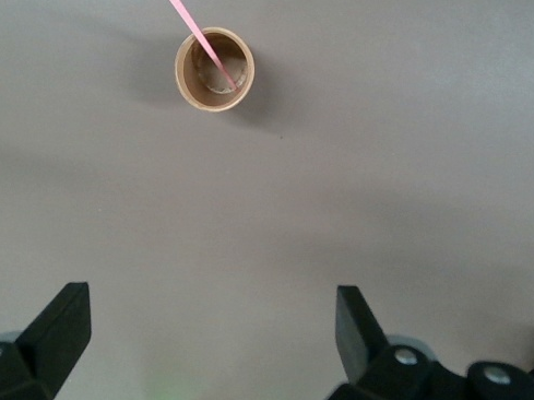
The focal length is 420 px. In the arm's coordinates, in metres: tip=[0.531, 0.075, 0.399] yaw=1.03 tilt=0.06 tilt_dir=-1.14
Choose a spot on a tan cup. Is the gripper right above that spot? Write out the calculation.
Tan cup: pixel (210, 80)
Where the gripper would land: (243, 137)
Gap right in the image ~ -0.042 m
Gap up in the image ~ 0.075 m
Image right, in the arm's axes = (cos(yaw), sin(yaw)) = (cos(1.03), sin(1.03)) = (0.515, 0.857)
Image up, in the arm's axes = (-sin(yaw), cos(yaw)) = (-0.857, 0.515)
Move = gap right * image right + gap up * image up = -0.042 * (0.515, 0.857) + 0.075 * (-0.857, 0.515) = (-0.086, 0.003) m
Target = tip + move = (0.531, 0.075) + (-0.086, 0.003) = (0.445, 0.078) m
Distance to move = sqrt((-0.086)**2 + 0.003**2) = 0.086 m
Lined up (within 0.02 m)? 0.086 >= 0.02, so no
